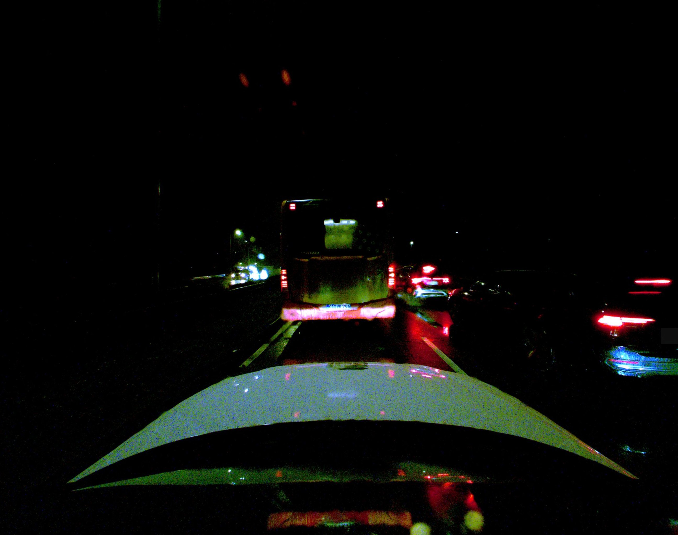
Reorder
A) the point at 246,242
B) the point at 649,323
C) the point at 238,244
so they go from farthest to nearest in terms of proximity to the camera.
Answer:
the point at 246,242 → the point at 238,244 → the point at 649,323

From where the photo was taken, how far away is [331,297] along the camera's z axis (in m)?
5.46

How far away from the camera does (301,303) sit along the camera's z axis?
5.46 meters

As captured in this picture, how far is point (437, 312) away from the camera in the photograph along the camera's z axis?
817 centimetres

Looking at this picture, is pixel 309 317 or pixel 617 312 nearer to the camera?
pixel 617 312

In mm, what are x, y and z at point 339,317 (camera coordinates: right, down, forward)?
(-93, 1074, 5412)

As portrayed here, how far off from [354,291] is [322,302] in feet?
2.43

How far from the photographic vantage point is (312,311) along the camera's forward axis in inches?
216

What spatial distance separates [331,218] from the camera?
5.46m

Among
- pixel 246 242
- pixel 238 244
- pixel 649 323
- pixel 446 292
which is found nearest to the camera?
pixel 649 323

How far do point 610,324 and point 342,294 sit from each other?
157 inches

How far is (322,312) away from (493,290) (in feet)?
11.4

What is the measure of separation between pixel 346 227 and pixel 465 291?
3178 mm

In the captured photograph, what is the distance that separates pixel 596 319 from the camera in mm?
2957

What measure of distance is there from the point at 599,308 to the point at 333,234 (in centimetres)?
423

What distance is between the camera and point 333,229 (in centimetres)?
549

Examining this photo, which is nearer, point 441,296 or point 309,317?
point 309,317

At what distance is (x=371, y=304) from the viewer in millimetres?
5482

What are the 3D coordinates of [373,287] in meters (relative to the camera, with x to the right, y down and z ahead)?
(0.64, 0.46, 5.49)

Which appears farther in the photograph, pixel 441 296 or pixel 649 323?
pixel 441 296

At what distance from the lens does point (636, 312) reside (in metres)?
2.86

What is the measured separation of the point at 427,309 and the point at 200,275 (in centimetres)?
2912

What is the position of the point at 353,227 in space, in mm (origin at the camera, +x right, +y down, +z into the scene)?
(210, -821, 5490)
